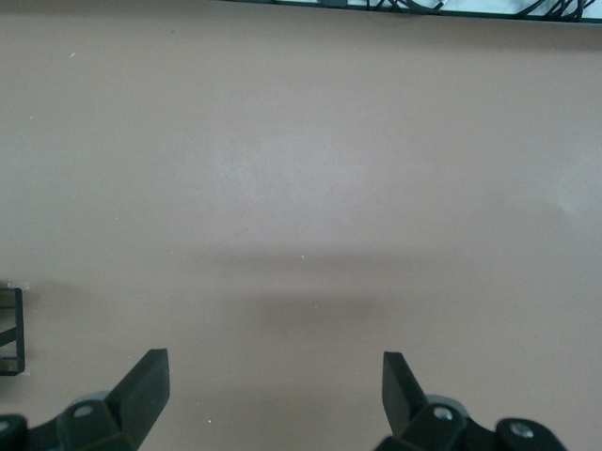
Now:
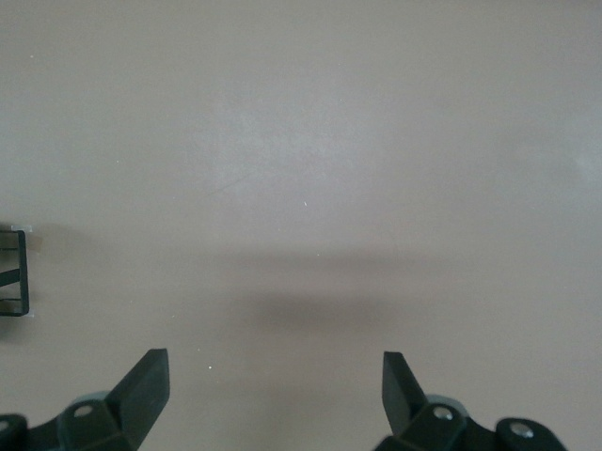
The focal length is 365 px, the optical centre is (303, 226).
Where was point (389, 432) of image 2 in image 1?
on the gripper
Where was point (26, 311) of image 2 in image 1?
[22, 369]
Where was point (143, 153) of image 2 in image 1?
[141, 210]
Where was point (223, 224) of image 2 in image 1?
[221, 278]
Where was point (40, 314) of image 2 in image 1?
[36, 371]
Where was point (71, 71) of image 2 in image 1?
[70, 131]
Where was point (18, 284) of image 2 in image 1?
[14, 342]
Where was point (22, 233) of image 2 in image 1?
[18, 291]
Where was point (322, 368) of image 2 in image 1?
[322, 419]
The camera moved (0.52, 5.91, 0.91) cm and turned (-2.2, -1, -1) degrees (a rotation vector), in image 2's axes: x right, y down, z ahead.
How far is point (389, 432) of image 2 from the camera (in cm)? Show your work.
Same point in image 1: it moves with the camera, so can't triangulate
Depth ≈ 58.8 cm
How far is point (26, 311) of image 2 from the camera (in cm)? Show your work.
Same point in image 1: (22, 369)
Lens distortion: small
Without the rotation = (22, 369) rotated by (2.2, 1, 1) degrees = (34, 347)
Disparity in y = 347 − 311 = 36 px
Pixels from centre = 347 − 226 = 121 px
Depth = (focal length × move down − pixels from centre × move ahead) ÷ disparity = (365 × 5.91 − 121 × 0.91) ÷ 36 = (2157.15 − 110.11) ÷ 36 = 2047.04 ÷ 36 = 56.9 cm
